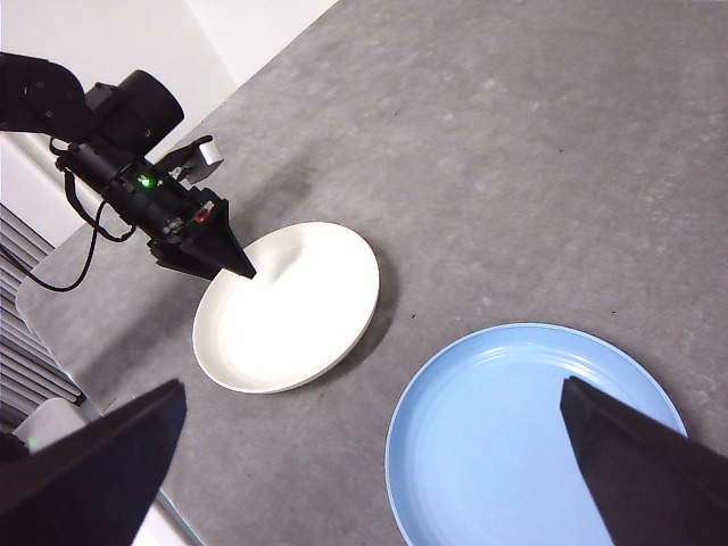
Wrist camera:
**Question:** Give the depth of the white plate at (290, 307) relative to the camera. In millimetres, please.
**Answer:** Roughly 523 millimetres.

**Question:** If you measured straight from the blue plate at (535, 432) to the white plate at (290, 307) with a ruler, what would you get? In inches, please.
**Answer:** Roughly 10.4 inches.

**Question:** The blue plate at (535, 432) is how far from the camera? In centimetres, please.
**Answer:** Roughly 37.2 centimetres.

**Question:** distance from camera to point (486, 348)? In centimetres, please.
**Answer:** Roughly 41.3 centimetres.

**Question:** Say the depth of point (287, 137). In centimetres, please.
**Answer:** Roughly 71.9 centimetres.

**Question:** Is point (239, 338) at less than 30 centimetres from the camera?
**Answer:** No.

